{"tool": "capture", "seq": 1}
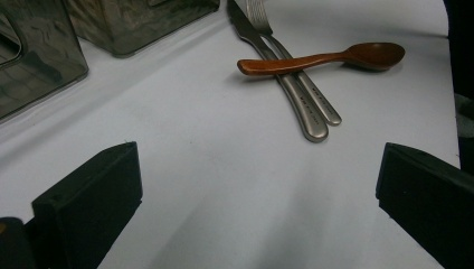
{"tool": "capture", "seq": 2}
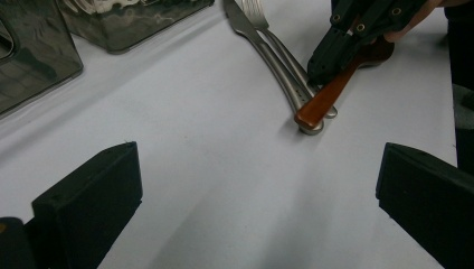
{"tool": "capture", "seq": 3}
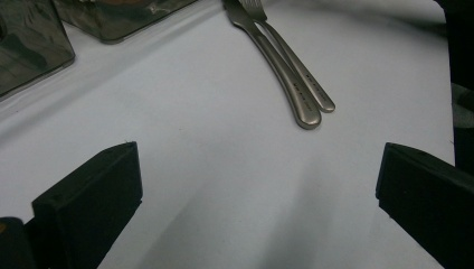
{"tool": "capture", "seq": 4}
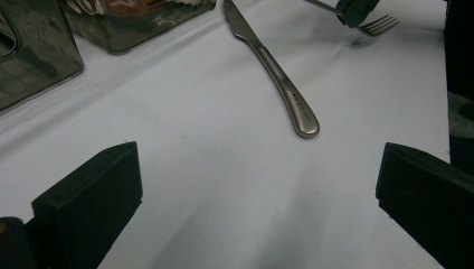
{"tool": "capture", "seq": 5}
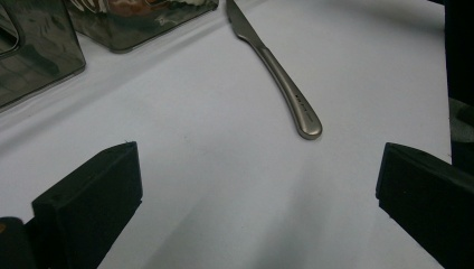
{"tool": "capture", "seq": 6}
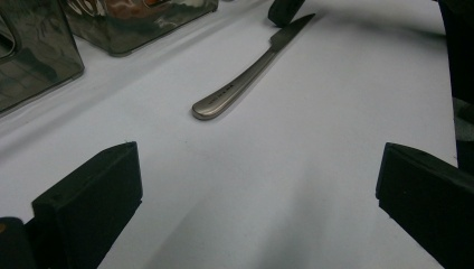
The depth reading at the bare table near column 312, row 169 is 155 mm.
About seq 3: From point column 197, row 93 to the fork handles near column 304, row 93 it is 81 mm.
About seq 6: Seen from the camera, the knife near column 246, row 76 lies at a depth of 206 mm.
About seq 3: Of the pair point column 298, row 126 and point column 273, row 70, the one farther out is point column 273, row 70.
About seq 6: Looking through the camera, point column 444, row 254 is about 65 mm away.
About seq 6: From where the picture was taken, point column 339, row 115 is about 192 mm away.
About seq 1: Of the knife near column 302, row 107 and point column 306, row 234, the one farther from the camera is the knife near column 302, row 107.
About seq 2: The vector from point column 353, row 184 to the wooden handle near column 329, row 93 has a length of 73 mm.
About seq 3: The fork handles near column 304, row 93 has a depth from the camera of 186 mm.
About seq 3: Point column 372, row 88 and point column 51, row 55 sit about 246 mm from each other.
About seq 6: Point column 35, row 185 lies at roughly 123 mm from the camera.
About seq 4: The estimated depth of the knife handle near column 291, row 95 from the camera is 195 mm.
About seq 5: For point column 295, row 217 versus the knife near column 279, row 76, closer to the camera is point column 295, row 217.
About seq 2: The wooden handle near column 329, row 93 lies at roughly 187 mm from the camera.
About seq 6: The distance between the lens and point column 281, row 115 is 183 mm.
